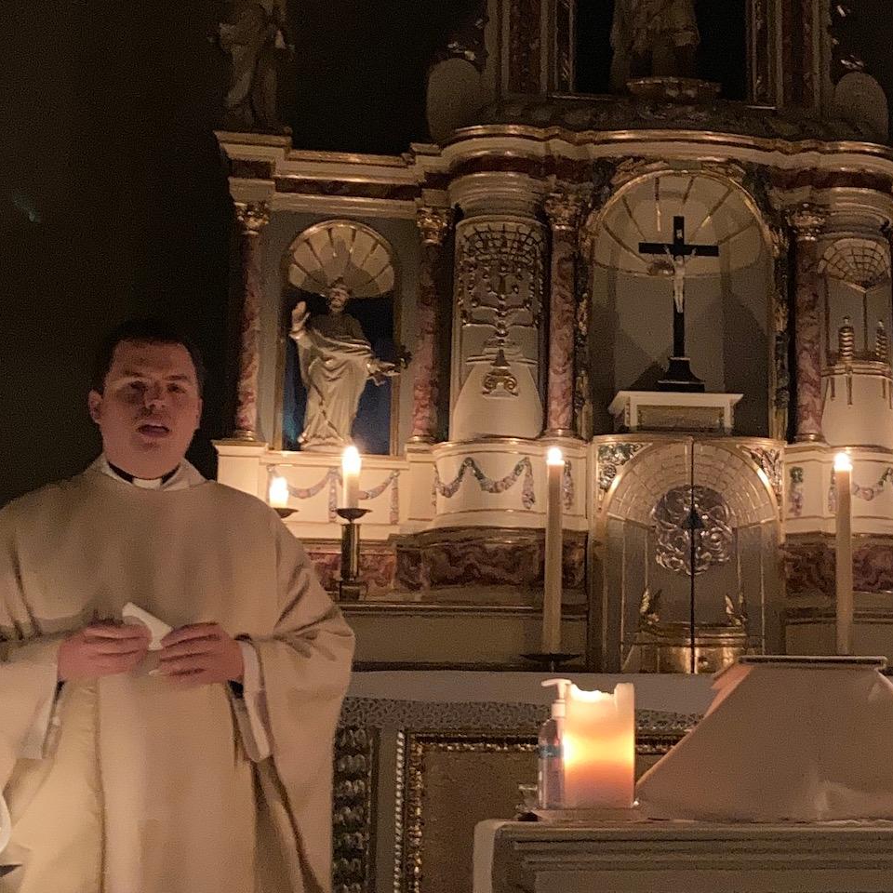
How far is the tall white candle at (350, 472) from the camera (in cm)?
654.3
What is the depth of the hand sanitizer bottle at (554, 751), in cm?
232.6
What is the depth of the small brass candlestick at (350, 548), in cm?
646.9
